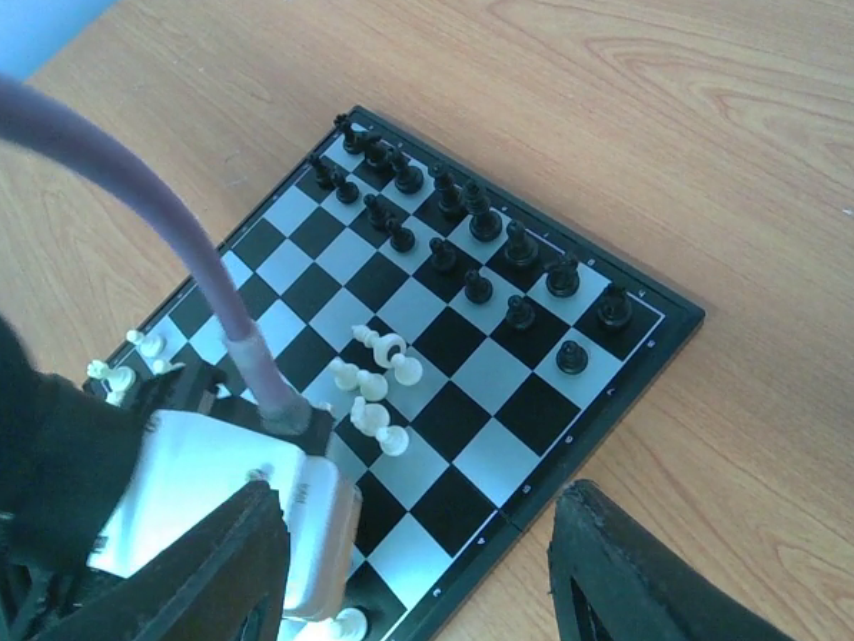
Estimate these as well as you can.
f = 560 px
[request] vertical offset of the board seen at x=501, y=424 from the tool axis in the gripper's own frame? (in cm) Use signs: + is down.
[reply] 10.4
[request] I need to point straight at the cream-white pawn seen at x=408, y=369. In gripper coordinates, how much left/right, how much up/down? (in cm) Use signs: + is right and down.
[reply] (-0.6, 9.0)
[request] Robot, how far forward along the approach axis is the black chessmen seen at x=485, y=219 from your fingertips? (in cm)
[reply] 24.6
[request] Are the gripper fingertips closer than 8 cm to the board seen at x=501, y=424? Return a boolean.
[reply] False
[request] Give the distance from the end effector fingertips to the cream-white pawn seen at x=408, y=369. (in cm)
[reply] 21.2
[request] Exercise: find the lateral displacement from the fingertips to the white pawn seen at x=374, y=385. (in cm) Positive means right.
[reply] -2.5
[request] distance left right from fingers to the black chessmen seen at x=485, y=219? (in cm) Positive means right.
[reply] 3.8
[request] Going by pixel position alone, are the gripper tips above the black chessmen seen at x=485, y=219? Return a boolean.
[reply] False
